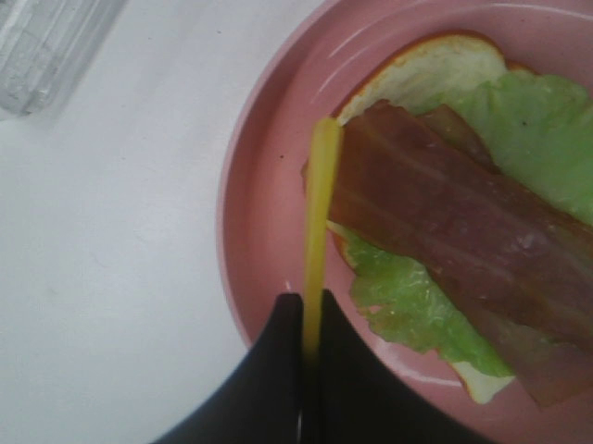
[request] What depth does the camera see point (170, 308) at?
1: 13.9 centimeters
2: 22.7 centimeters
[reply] 2
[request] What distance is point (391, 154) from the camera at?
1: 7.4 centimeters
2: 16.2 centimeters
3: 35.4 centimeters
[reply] 2
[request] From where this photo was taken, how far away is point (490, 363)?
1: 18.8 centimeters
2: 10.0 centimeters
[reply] 1
